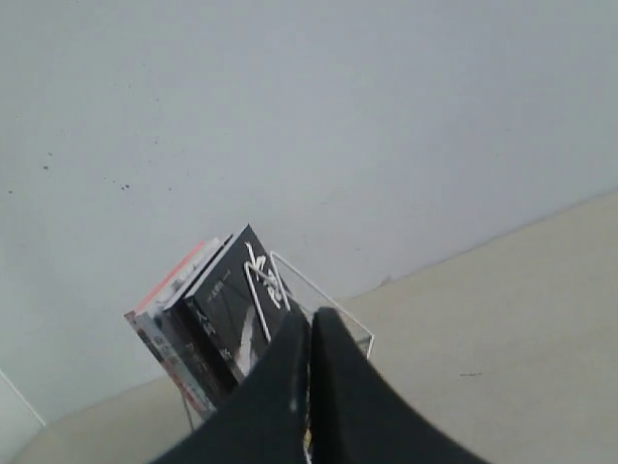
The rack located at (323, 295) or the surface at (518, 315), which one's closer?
the surface at (518, 315)

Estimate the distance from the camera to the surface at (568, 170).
approximately 59.5 cm

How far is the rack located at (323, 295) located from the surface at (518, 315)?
approximately 31.7 cm

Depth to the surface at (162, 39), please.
approximately 64.2 cm

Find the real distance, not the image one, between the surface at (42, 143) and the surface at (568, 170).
approximately 73.6 cm

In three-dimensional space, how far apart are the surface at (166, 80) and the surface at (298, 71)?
approximately 18.5 cm

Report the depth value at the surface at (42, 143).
approximately 76.0 cm

